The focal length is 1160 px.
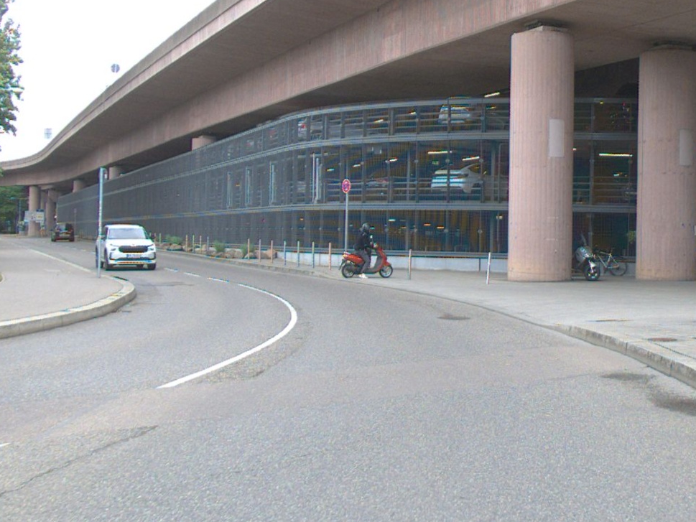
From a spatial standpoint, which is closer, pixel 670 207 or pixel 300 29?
pixel 670 207

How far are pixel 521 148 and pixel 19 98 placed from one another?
118 feet

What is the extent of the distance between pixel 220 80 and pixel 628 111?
3298 cm

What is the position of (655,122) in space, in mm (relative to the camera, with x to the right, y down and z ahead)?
(9969, -4298, 36802)

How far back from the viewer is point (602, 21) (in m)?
34.5

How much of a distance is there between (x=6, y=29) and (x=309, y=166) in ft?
113

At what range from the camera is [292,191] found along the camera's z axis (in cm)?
5270

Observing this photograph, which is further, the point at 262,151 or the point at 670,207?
the point at 262,151

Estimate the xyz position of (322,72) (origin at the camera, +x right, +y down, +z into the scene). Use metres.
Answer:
(-1.18, -8.28, 53.74)

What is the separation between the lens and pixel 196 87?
243 feet

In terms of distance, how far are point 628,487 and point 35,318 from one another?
43.7 feet

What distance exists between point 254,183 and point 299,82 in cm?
576

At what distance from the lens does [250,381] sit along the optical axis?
1162 centimetres

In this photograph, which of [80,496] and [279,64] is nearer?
[80,496]

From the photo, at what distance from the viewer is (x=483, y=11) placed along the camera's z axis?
1487 inches

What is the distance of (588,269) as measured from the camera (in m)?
36.1

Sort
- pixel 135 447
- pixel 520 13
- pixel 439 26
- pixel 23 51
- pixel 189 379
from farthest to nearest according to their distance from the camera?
pixel 23 51 > pixel 439 26 > pixel 520 13 > pixel 189 379 > pixel 135 447

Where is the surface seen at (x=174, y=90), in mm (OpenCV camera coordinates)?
(-11258, -10657, 76955)

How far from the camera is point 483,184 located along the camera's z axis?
44.4 metres

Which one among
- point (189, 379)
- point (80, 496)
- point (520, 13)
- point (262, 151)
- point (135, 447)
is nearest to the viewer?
point (80, 496)

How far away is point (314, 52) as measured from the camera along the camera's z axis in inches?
2159

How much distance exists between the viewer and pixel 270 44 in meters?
56.7

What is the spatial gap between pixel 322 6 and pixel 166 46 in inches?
921
